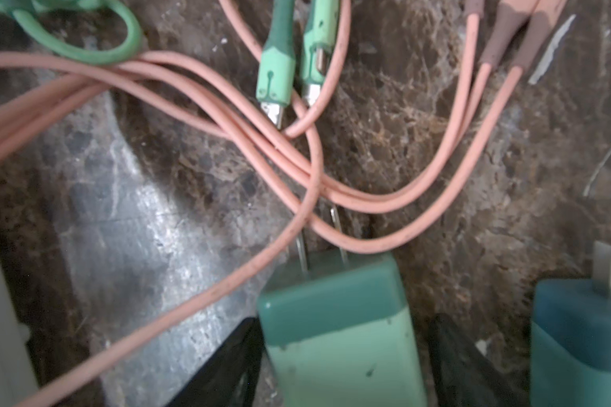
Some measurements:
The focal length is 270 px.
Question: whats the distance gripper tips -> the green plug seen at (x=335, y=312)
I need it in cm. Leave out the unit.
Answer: 2.9

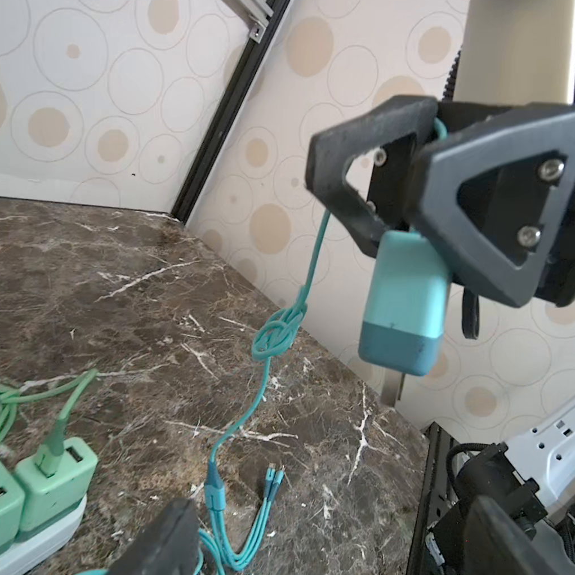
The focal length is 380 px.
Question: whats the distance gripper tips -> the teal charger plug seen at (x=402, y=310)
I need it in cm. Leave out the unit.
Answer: 6.6

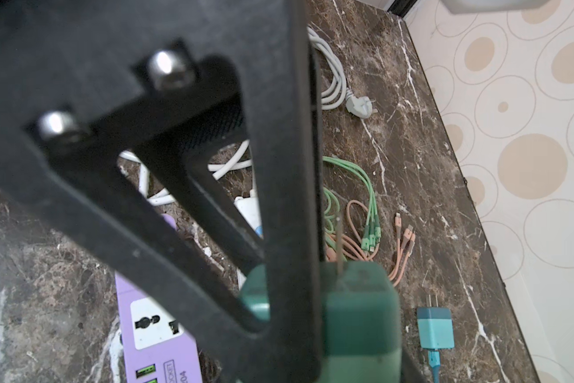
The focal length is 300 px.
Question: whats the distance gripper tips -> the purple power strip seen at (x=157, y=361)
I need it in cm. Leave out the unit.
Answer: 19.3

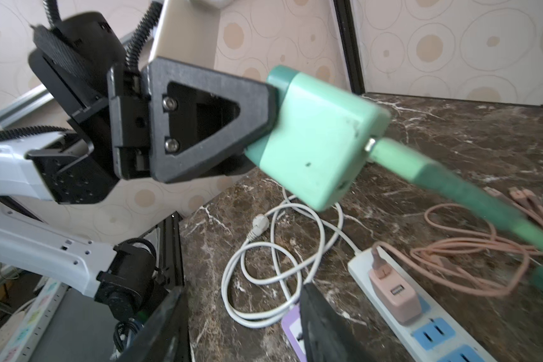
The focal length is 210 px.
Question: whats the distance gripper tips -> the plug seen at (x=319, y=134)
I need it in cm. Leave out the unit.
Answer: 7.2

